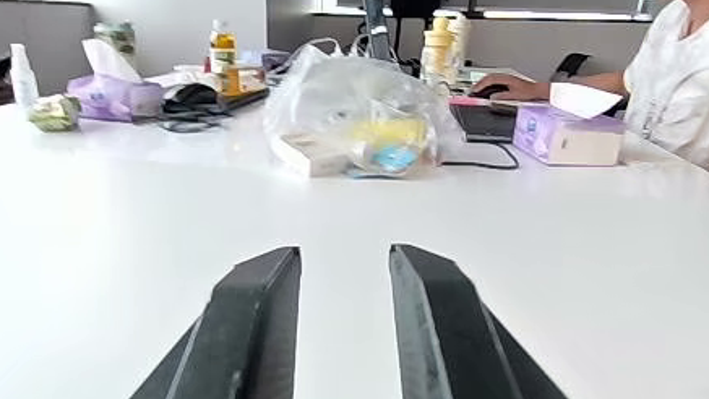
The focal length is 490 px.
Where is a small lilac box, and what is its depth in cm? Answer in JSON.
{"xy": [554, 135], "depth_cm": 67.7}
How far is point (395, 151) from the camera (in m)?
0.624
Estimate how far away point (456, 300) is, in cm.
7.3
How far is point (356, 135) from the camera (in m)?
0.630
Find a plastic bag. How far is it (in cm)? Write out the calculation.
Pixel: (356, 106)
Edges: (283, 82), (455, 146)
Span in the image = sqrt((455 - 283)^2 + (146 - 82)^2) = 184 px
True span: about 24.6 cm
Depth = focal length * true span / span in the image = 490 * 24.6 / 184 = 65.5 cm
